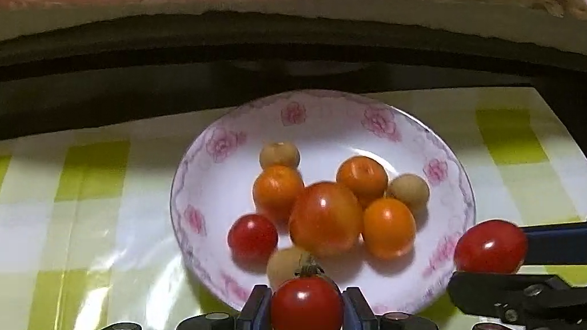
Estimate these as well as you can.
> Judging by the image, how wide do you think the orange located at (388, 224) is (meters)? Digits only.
0.031
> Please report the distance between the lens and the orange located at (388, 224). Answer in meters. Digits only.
0.236
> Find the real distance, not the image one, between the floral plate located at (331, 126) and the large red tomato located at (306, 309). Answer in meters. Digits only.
0.191
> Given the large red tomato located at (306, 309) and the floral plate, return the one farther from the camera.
floral plate
